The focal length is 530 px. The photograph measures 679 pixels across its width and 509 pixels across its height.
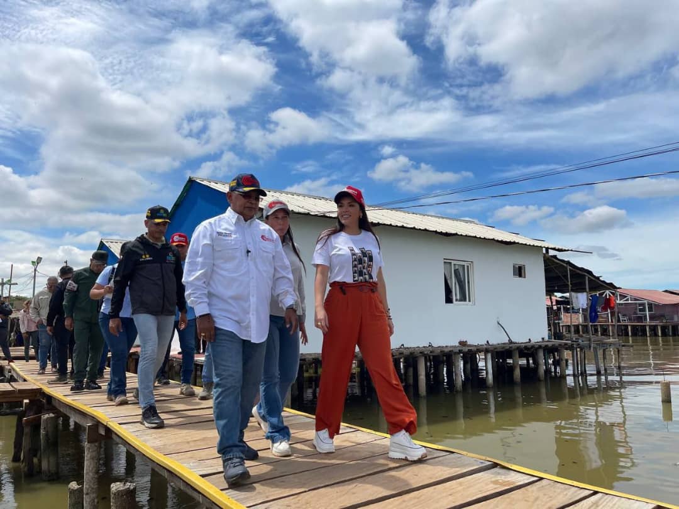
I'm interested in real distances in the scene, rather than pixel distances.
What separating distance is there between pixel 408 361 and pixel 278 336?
39.2ft

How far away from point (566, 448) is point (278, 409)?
6.02 meters

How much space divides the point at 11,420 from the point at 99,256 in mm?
6560

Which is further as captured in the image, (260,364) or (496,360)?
(496,360)

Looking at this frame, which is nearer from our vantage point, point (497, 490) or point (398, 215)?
point (497, 490)

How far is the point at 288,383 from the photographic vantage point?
4.05m

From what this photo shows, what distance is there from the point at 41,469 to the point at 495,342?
11.8 m

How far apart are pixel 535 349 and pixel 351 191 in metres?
14.7

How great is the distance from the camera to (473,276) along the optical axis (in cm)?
1477

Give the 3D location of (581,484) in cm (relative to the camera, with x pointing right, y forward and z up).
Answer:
(144, 315, -138)

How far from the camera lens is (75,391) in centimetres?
666

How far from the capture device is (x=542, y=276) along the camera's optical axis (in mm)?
17125

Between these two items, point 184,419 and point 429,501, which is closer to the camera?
point 429,501

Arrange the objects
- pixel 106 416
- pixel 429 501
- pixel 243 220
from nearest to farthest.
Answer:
pixel 429 501, pixel 243 220, pixel 106 416

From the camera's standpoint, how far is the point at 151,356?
4.63 m

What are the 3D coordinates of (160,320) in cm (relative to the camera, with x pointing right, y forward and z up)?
(-164, 482, -61)

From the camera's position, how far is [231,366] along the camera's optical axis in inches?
122

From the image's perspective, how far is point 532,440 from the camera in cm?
863

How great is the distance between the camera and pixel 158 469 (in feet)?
11.8

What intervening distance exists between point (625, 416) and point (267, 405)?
9.48 metres

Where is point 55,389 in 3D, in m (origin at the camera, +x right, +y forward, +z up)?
(-3.77, 7.02, -1.79)

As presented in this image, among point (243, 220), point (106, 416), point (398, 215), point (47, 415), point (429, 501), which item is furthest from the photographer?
point (398, 215)

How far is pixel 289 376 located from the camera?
4035mm
